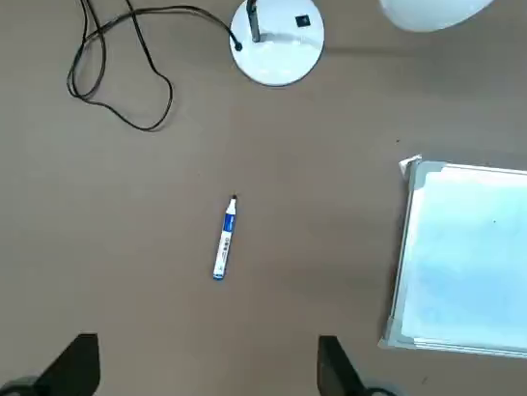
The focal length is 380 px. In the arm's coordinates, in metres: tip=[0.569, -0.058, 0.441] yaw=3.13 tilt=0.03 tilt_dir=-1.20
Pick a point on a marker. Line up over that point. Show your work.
Marker: at (224, 238)
Spot straight below the gripper: (233, 225)
Gap right in the picture ≈ -0.014 m
Gap up in the picture ≈ -0.018 m
Picture right, in the arm's axes = (cos(yaw), sin(yaw)) = (cos(3.13), sin(3.13)) = (-1.000, 0.012)
Picture up, in the arm's axes = (-sin(yaw), cos(yaw)) = (-0.012, -1.000)
Move = gap right · picture right + gap up · picture up = -0.014 · (-1.000, 0.012) + (-0.018) · (-0.012, -1.000) = (0.014, 0.018) m
Goal = tip + move = (0.569, -0.058) + (0.014, 0.018) = (0.583, -0.040) m
Distance to move = √(0.014² + 0.018²) = 0.023 m
Lined up before moving (within 0.02 m)? 0.023 ≥ 0.02, so no
